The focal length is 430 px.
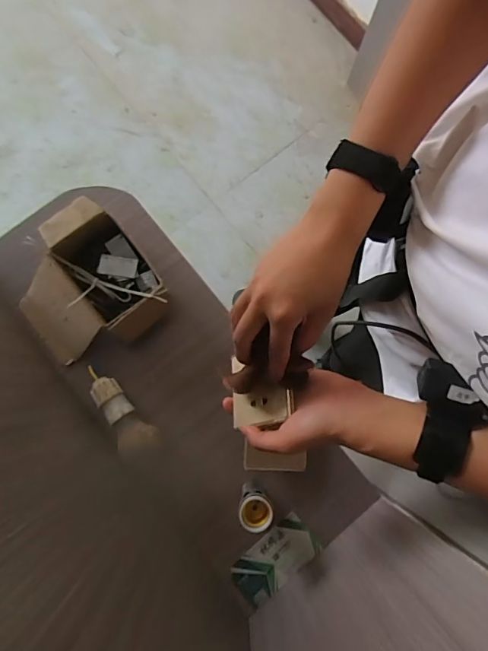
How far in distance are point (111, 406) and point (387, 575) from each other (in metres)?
0.375

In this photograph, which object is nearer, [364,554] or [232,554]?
[364,554]

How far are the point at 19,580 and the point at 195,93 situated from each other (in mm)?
1728

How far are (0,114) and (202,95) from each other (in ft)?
2.549

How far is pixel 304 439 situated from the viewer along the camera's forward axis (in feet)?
1.305

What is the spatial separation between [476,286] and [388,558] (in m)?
0.316

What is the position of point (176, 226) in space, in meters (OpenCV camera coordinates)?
(-0.240, -0.354, 1.522)

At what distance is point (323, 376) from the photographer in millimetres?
437

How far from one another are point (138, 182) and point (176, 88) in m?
0.423

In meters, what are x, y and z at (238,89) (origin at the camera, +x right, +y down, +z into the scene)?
(-0.022, -0.915, 1.652)

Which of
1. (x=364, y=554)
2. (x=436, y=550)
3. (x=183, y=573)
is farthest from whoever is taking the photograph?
(x=183, y=573)

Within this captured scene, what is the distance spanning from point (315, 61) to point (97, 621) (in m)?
1.930

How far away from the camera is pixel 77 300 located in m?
0.543

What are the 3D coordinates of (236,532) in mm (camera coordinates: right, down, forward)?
(-10, 284, 585)

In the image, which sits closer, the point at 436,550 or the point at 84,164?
the point at 436,550

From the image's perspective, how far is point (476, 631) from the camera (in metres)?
0.308

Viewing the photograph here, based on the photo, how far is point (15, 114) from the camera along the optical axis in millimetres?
1638

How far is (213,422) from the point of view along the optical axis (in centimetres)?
58.9

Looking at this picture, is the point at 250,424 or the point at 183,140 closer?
the point at 250,424

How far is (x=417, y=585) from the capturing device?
1.281ft

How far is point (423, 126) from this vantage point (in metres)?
0.354

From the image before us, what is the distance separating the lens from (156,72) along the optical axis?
1651 mm

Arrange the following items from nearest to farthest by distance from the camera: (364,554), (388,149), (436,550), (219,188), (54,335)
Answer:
1. (388,149)
2. (436,550)
3. (364,554)
4. (54,335)
5. (219,188)
